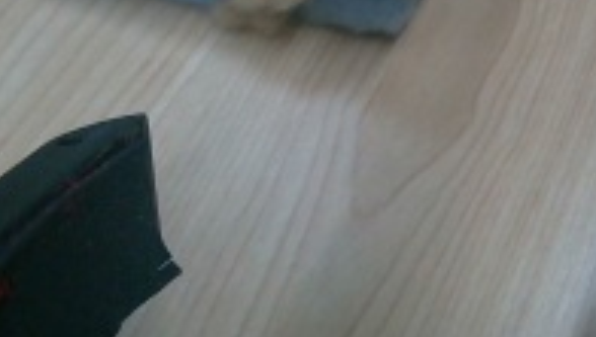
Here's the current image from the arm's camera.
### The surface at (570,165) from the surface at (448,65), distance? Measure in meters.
0.036

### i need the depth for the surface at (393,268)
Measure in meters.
0.127

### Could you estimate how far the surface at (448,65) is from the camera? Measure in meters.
0.148

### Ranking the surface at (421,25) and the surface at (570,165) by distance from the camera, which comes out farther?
surface at (421,25)

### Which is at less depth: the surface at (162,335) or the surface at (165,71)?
surface at (162,335)

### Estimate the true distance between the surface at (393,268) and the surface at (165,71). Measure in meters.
0.072

